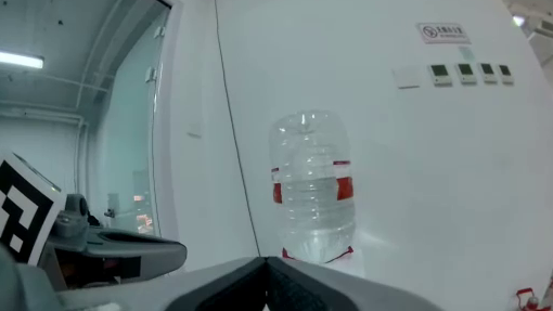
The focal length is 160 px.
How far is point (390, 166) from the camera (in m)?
0.514
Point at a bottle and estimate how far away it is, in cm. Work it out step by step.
Position in the image: (308, 144)
Edges: (274, 189), (352, 184)
Size in pixels = √((352 - 274)² + (189 - 184)²) = 78 px
Real size ≈ 21.9 cm
Depth = focal length × real size / size in pixels = 160 × 21.9 / 78 = 44.9 cm
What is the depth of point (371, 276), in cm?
53.0
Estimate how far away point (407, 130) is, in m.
0.481
